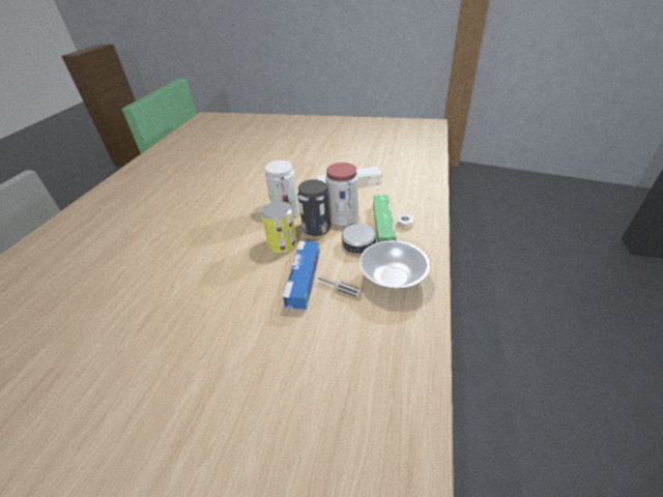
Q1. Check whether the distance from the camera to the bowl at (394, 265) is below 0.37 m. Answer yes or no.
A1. no

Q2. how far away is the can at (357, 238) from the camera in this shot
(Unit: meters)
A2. 0.864

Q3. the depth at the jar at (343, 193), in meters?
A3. 0.891

